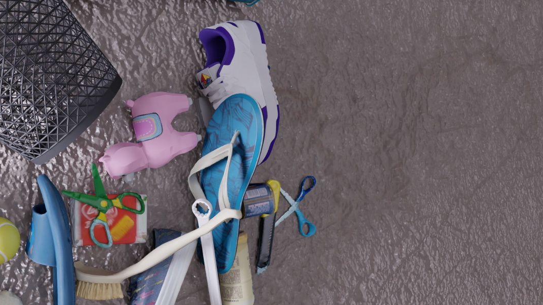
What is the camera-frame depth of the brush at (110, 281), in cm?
67.8
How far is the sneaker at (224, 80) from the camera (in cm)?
75.8
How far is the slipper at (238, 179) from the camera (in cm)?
72.6
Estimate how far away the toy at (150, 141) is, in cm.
72.4
